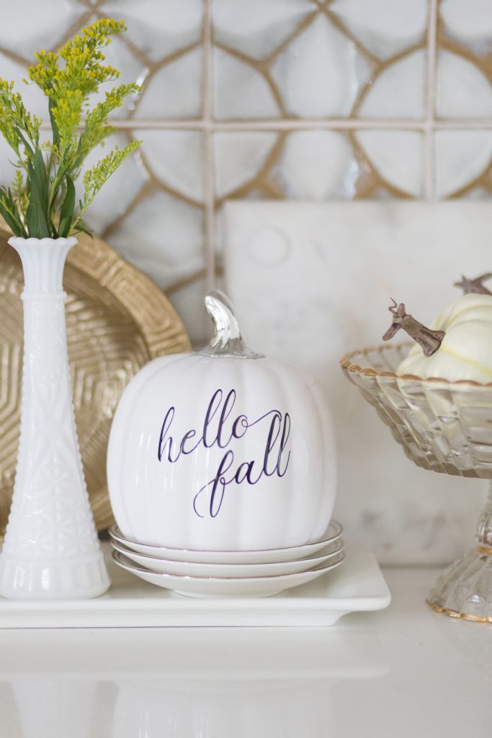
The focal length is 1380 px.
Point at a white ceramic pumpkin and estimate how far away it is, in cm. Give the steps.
Pixel: (222, 450)
Endpoints: (112, 432), (336, 465)
Size in pixels = sqrt((336 - 112)^2 + (465 - 432)^2) = 226 px
True size: about 14.6 cm
Distance from the camera = focal length * true size / size in pixels = 1380 * 14.6 / 226 = 89.2 cm
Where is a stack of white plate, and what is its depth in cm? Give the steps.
Pixel: (228, 566)
Endpoints: (118, 564), (339, 564)
Size in pixels = 339 - 118 = 221 px
True size: about 14.4 cm
Distance from the camera = focal length * true size / size in pixels = 1380 * 14.4 / 221 = 89.9 cm
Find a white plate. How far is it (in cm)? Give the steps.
Pixel: (230, 569)
Endpoints: (115, 549), (343, 547)
Size in pixels = sqrt((343 - 115)^2 + (549 - 547)^2) = 228 px
True size: about 14.7 cm
Distance from the camera = focal length * true size / size in pixels = 1380 * 14.7 / 228 = 89.0 cm
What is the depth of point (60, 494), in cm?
91.6
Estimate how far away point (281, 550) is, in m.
0.890
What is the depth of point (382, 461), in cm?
105.5
